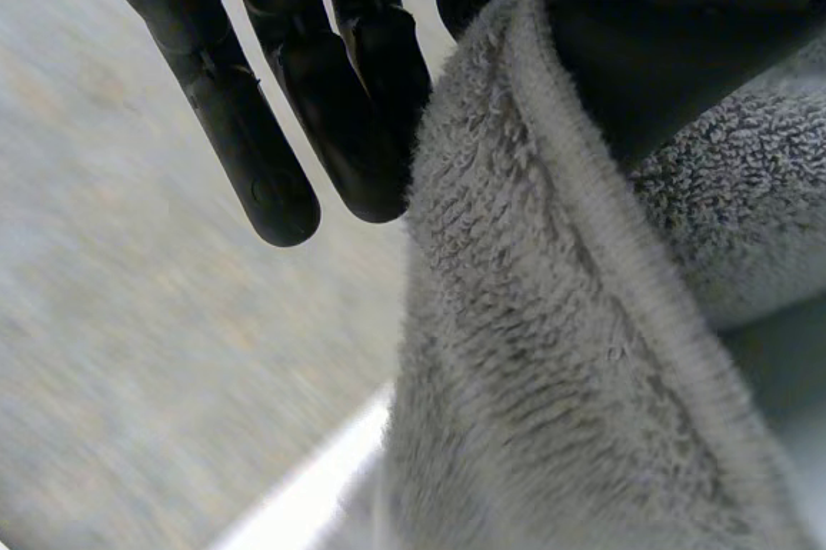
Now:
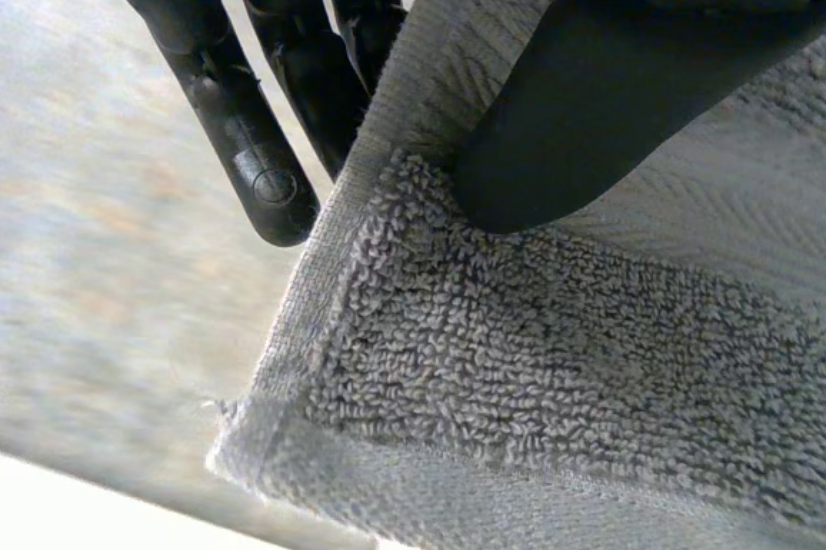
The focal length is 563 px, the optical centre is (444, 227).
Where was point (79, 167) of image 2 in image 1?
[24, 30]
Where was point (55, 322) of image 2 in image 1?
out of view
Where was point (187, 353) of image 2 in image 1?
[38, 279]
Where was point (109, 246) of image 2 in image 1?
[12, 125]
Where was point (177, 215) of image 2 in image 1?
[105, 124]
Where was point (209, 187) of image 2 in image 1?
[154, 111]
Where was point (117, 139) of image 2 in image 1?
[81, 19]
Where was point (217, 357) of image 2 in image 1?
[70, 299]
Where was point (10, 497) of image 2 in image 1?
out of view
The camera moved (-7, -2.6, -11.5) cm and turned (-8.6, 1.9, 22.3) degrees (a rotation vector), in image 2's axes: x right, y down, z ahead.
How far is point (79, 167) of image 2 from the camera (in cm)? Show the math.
Same point in image 1: (24, 30)
Lens distortion: small
With the camera's turn undone = (24, 30) rotated by (8.6, -1.9, -22.3) degrees = (-89, 121)
Disparity in x = -89 - 79 = -168 px
Pixels from centre = -89 - 444 = -533 px
Depth = (focal length × move right - pixels from centre × move ahead) / disparity = (563 × (-7) - (-533) × (-11.5)) / (-168) = (-3941 - 6129.5) / (-168) = -10070.5 / (-168) = 59.9 cm
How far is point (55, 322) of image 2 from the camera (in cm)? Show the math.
Same point in image 1: out of view, so can't triangulate
Estimated depth ≈ 58.6 cm
